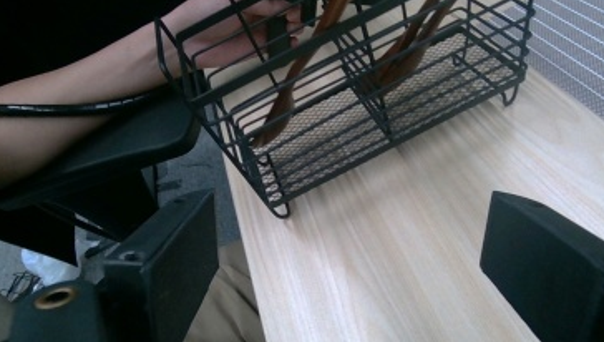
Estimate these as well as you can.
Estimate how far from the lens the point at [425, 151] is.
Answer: 10.8 inches.
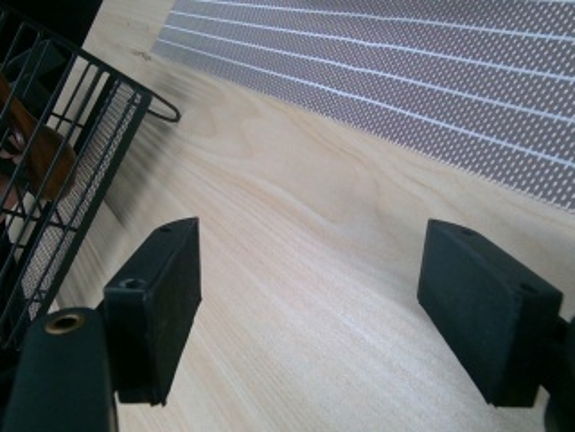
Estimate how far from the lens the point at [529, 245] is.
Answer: 4.8 inches.
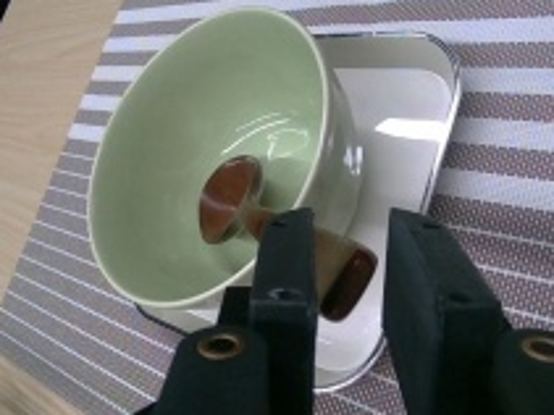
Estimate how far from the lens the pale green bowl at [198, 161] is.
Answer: 10.7 inches.
